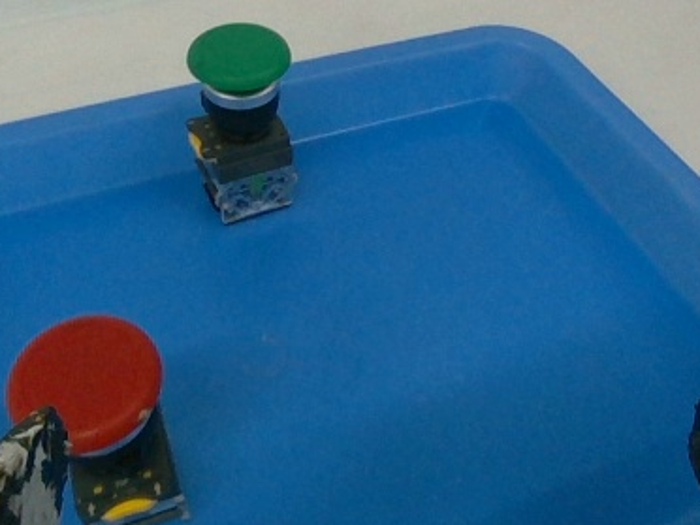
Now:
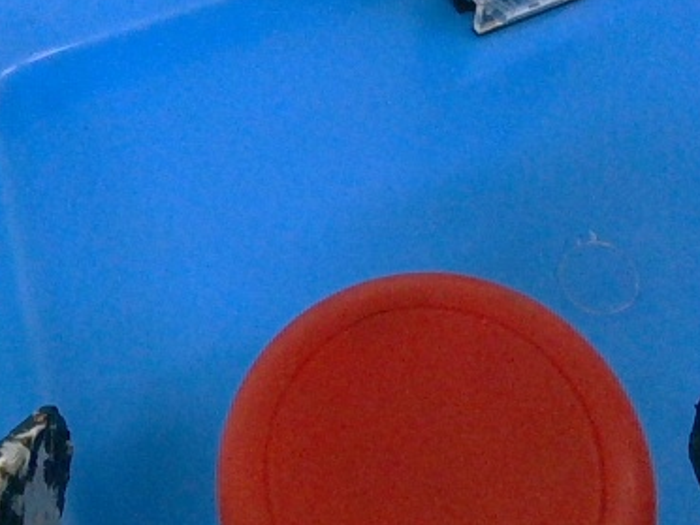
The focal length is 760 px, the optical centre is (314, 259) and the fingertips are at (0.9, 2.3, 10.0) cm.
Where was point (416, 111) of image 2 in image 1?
[183, 266]
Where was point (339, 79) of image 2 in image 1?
[141, 246]
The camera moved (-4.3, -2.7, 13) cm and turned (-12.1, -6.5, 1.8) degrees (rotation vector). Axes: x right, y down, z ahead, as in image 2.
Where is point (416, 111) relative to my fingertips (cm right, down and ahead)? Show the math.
Same point in image 1: (183, 266)
Lens distortion: small
Without the rotation = (183, 266) rotated by (12.1, 6.5, -1.8) degrees = (267, 107)
Disparity in x = 267 - 416 = -149 px
Pixels from centre = 267 - 314 = -47 px
Depth = (focal length × move right - pixels from centre × move ahead) / disparity = (760 × (-4.3) - (-47) × 13) / (-149) = (-3268 - (-611)) / (-149) = -2657 / (-149) = 17.8 cm
Right of the camera = (x - centre x) × depth / focal length = (416 - 314) × 17.8 / 760 = 2.4 cm
Down from the camera = (y - centre y) × depth / focal length = (111 - 259) × 17.8 / 760 = -3.5 cm
Offset = (right, down, depth) - fingertips = (2.4, -3.5, 17.8) - (0.9, 2.3, 10.0) = (1.5, -5.8, 7.8) cm
Between the fingers? no
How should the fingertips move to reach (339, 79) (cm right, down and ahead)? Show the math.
Same point in image 1: (141, 246)
Lens distortion: small
Without the rotation = (141, 246) rotated by (12.1, 6.5, -1.8) degrees = (224, 88)
Disparity in x = 224 - 339 = -115 px
Pixels from centre = 224 - 314 = -90 px
Depth = (focal length × move right - pixels from centre × move ahead) / disparity = (760 × (-4.3) - (-90) × 13) / (-115) = (-3268 - (-1170)) / (-115) = -2098 / (-115) = 18.2 cm
Right of the camera = (x - centre x) × depth / focal length = (339 - 314) × 18.2 / 760 = 0.6 cm
Down from the camera = (y - centre y) × depth / focal length = (79 - 259) × 18.2 / 760 = -4.3 cm
Offset = (right, down, depth) - fingertips = (0.6, -4.3, 18.2) - (0.9, 2.3, 10.0) = (-0.3, -6.6, 8.2) cm
Between the fingers? no
